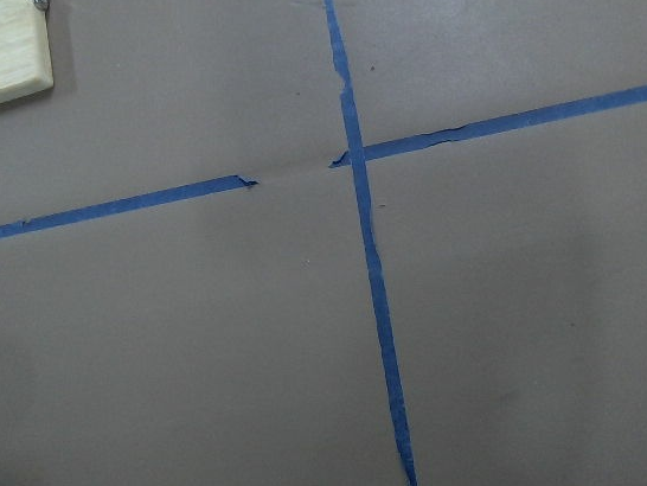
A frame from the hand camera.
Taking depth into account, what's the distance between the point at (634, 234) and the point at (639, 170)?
4.0 cm

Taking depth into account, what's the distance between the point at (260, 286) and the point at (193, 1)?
21.8 cm

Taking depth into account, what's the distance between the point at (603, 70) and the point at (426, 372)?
22.2 cm

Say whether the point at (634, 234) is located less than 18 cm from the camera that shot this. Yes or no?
no

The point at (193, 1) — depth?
40.9 cm

